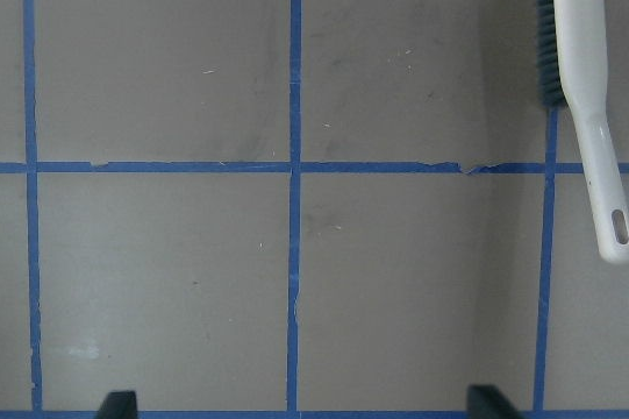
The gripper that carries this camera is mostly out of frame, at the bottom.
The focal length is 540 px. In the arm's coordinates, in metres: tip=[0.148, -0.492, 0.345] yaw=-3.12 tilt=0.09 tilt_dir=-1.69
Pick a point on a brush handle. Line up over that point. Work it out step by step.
Brush handle: at (594, 135)
Going straight down, the gripper lands at: (271, 263)
Gap right in the image ~ 0.264 m
Gap up in the image ~ 0.106 m
Image right, in the arm's axes = (cos(yaw), sin(yaw)) = (cos(-3.12), sin(-3.12)) = (-1.000, -0.022)
Image up, in the arm's axes = (-sin(yaw), cos(yaw)) = (0.022, -1.000)
Move = gap right * image right + gap up * image up = 0.264 * (-1.000, -0.022) + 0.106 * (0.022, -1.000) = (-0.262, -0.112) m
Target = tip + move = (0.148, -0.492) + (-0.262, -0.112) = (-0.114, -0.604) m
Distance to move = sqrt((-0.262)**2 + (-0.112)**2) = 0.285 m
Lined up already (within 0.02 m)? 0.285 >= 0.02, so no
